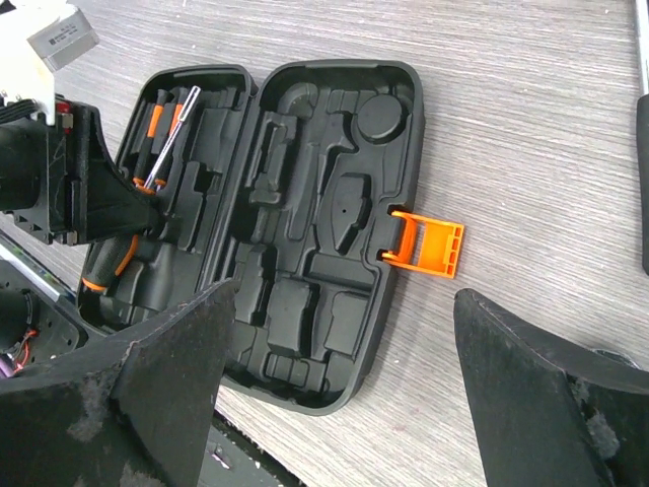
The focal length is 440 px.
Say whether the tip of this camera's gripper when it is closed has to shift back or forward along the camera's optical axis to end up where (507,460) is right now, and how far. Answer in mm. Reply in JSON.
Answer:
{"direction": "back", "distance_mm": 53}

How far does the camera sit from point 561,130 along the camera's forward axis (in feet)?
0.904

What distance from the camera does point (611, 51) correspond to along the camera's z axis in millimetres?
271

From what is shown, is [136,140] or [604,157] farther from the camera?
[136,140]

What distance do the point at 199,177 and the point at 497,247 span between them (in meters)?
0.255

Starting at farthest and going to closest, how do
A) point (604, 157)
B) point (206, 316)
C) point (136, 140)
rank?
1. point (136, 140)
2. point (604, 157)
3. point (206, 316)

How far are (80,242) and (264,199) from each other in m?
0.133

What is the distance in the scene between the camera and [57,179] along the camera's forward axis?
0.296 metres

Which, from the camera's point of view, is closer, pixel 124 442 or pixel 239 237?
pixel 124 442

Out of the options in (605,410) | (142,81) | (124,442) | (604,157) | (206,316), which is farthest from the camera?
(142,81)

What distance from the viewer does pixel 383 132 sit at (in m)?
0.316

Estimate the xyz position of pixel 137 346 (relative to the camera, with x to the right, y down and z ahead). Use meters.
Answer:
(-0.038, 0.021, 0.092)

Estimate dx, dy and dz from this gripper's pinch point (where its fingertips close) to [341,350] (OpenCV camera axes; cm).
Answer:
(0.5, 5.2, 13.5)

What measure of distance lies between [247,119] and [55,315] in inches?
11.53

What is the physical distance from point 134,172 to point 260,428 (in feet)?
0.866

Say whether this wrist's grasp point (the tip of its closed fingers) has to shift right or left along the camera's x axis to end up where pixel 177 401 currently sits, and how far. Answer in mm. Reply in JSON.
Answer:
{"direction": "left", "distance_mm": 41}

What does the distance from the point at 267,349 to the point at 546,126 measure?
251mm

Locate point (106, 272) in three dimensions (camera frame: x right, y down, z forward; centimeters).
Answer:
(-18.7, 2.5, 39.0)

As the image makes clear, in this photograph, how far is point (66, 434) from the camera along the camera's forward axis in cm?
6.5

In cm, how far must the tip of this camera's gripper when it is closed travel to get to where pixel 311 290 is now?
15.8

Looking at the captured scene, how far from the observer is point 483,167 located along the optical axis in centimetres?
29.5

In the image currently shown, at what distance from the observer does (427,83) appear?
33.0 cm

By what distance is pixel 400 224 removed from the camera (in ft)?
0.918

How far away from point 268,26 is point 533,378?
0.426m

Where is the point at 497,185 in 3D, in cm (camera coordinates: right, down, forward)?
(11.6, -3.9, 28.8)

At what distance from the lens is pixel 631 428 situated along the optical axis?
0.053 metres
